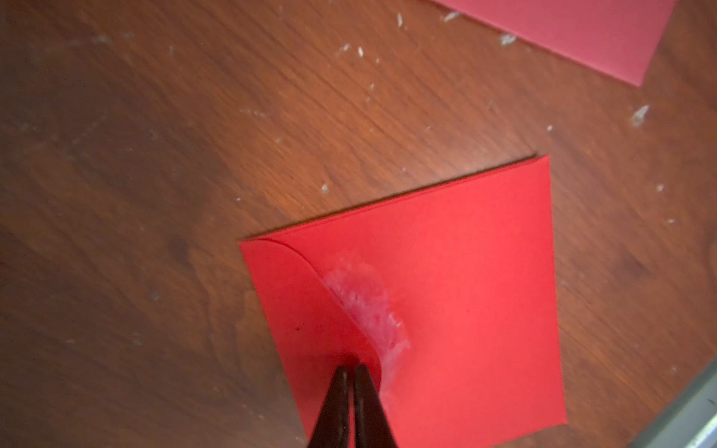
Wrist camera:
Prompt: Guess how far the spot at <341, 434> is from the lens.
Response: The camera sees the spot at <341, 434> at a depth of 63 millimeters.

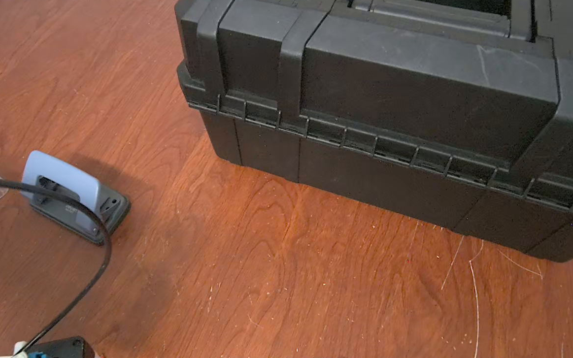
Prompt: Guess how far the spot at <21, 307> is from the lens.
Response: The camera sees the spot at <21, 307> at a depth of 303 millimeters.

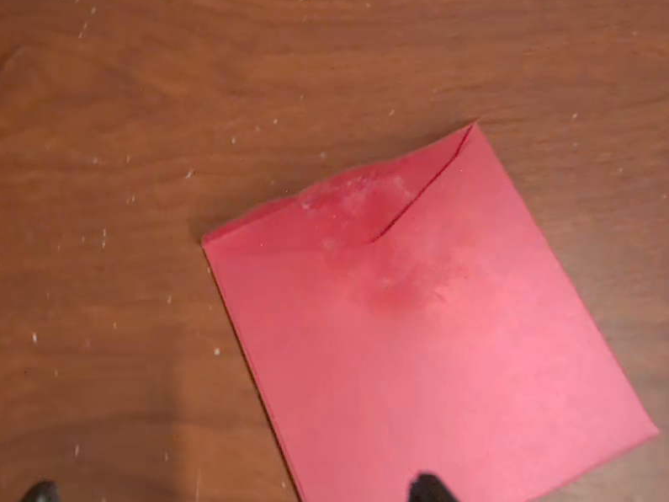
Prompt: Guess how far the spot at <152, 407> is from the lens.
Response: The camera sees the spot at <152, 407> at a depth of 190 millimeters.

